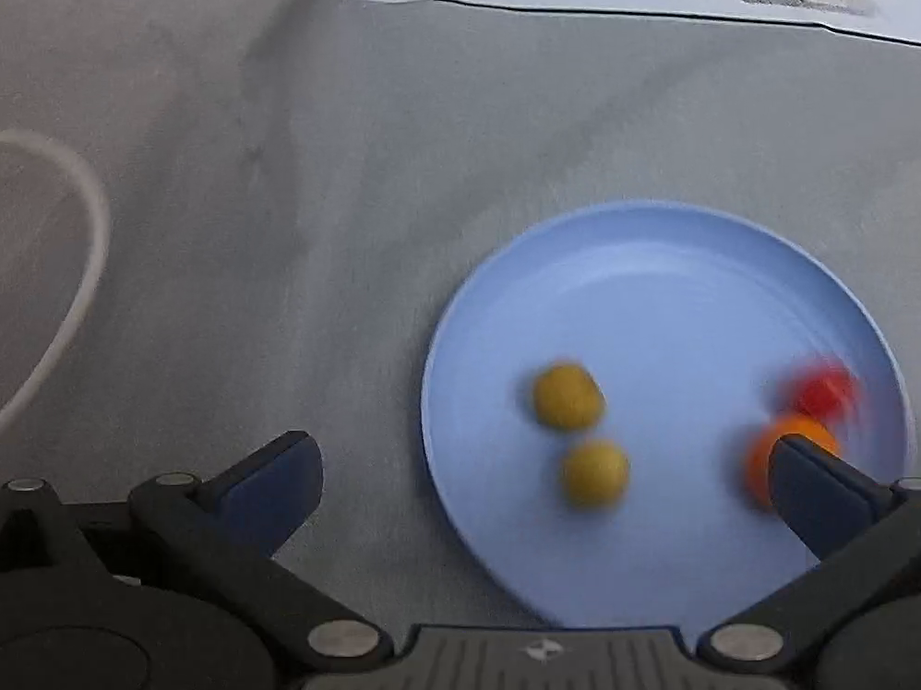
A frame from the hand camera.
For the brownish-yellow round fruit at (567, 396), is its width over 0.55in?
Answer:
Yes
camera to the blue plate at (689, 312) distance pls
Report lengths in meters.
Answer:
Its depth is about 0.296m.
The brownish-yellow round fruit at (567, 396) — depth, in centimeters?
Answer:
25.3cm, roughly.
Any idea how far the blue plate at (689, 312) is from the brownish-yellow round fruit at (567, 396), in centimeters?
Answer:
About 7.5cm.
